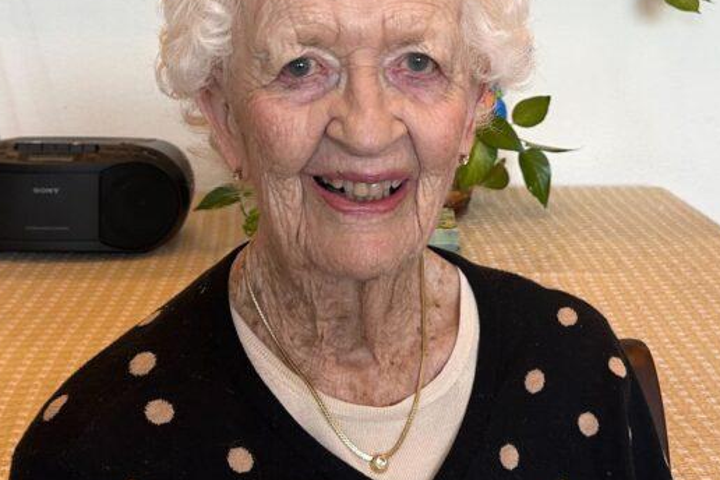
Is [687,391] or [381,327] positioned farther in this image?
[687,391]

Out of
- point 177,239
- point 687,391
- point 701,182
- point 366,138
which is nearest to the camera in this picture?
point 366,138

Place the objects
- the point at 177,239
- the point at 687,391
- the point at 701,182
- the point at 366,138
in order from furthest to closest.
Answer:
1. the point at 701,182
2. the point at 177,239
3. the point at 687,391
4. the point at 366,138

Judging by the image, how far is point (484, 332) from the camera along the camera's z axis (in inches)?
39.9

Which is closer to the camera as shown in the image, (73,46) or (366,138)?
(366,138)

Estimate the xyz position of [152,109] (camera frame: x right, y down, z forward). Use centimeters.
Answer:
(-30, -19, 195)

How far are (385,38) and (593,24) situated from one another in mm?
1183

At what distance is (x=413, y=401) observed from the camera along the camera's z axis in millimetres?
973

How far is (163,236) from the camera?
1640 mm

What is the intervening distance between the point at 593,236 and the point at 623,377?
0.74 metres

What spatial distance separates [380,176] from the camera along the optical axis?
0.90m

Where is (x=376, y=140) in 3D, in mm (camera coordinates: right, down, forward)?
(11, -66, 883)

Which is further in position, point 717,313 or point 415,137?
point 717,313

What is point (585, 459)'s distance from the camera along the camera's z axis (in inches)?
38.4

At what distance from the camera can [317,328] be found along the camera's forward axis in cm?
97

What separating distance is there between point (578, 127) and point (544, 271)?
544 millimetres

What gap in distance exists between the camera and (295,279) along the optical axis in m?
0.95

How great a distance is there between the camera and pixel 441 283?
1.05 metres

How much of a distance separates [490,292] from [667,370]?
30 cm

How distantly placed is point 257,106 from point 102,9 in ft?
3.52

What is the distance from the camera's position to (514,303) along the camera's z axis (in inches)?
40.9

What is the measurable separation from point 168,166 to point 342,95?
76cm

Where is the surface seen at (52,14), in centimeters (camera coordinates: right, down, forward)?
(-44, -33, 192)
